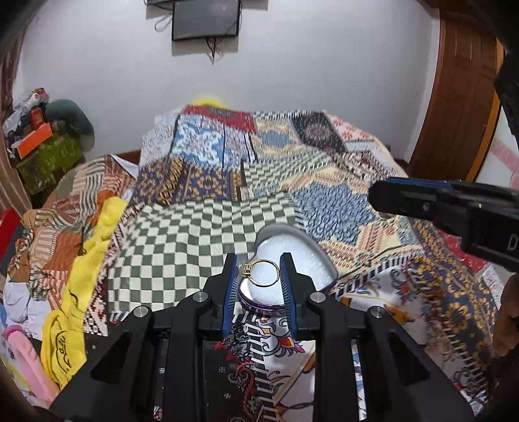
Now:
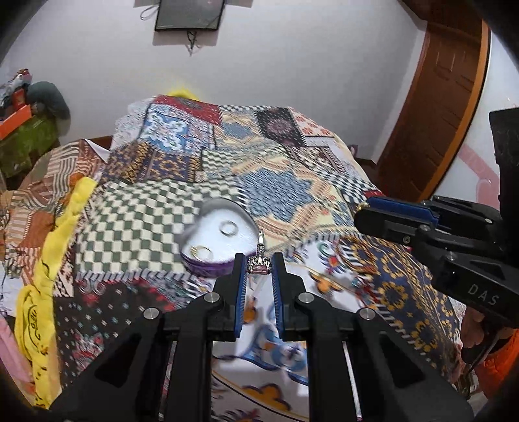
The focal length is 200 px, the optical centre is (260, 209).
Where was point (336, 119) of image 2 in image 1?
[366, 119]
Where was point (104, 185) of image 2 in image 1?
[136, 207]
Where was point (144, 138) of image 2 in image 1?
[176, 152]
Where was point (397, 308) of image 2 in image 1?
[461, 329]
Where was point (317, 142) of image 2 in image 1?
[358, 147]
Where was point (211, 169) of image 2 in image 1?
[256, 185]
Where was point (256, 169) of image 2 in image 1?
[308, 184]
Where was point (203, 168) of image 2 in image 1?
[247, 184]
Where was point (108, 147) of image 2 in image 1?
[136, 162]
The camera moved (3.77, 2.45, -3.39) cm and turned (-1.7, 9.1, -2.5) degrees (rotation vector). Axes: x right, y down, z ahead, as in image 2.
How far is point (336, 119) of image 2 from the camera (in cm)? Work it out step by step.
Match in image 1: (366, 119)
Lens distortion: too large to triangulate
Depth by eye ≈ 157.2 cm
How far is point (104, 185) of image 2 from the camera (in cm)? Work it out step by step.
Match in image 1: (136, 207)
Lens distortion: too large to triangulate
Depth by eye ≈ 32.0 cm
